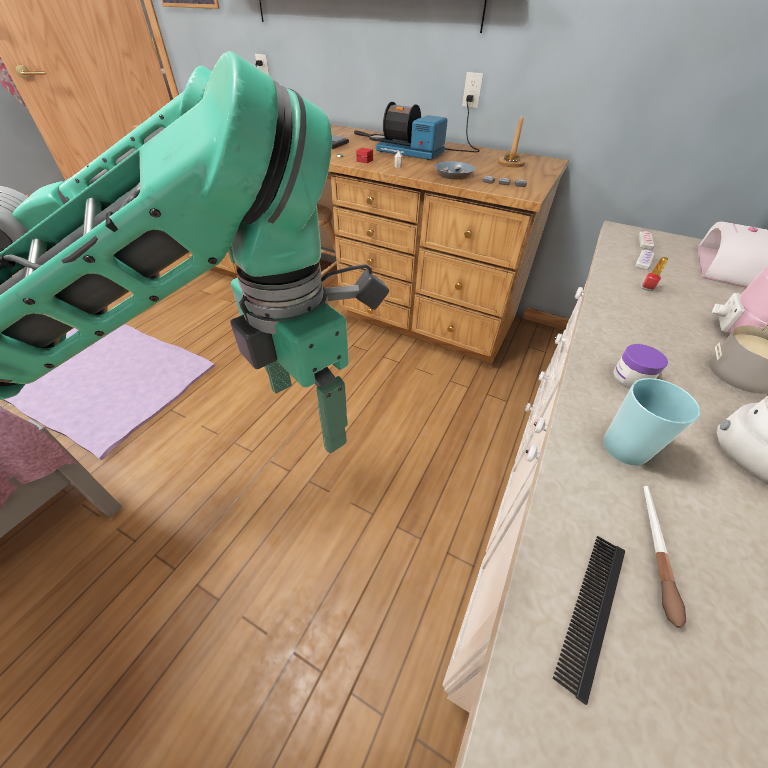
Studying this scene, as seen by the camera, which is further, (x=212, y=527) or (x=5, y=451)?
(x=212, y=527)

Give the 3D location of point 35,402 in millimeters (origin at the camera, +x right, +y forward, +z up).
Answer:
(-1482, 1590, -79)

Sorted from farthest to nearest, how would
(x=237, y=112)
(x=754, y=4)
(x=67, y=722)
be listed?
(x=754, y=4) → (x=67, y=722) → (x=237, y=112)

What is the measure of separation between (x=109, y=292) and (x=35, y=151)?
169.12 inches

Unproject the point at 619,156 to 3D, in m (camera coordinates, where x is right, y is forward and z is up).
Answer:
(0.957, 1.520, 0.925)

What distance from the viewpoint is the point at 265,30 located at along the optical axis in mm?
1849

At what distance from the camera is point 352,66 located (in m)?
1.77

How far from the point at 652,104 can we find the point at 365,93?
1.23 metres

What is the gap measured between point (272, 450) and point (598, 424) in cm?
119.8

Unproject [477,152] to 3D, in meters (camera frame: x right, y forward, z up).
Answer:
(0.413, 1.652, 1.022)

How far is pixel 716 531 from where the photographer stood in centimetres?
44.6

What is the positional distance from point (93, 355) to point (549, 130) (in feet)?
7.60

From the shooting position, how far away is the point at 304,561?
3.852 feet

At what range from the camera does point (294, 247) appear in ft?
0.84

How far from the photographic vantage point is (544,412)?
40.50 inches

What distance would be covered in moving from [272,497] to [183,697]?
0.56 m

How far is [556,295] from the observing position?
1.99m

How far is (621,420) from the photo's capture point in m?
0.49

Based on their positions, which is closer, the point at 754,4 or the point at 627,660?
the point at 627,660

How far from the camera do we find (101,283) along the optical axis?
25.0 centimetres

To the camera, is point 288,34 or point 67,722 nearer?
point 67,722

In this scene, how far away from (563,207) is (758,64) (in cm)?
67.9

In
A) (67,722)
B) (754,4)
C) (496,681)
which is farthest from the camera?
(754,4)
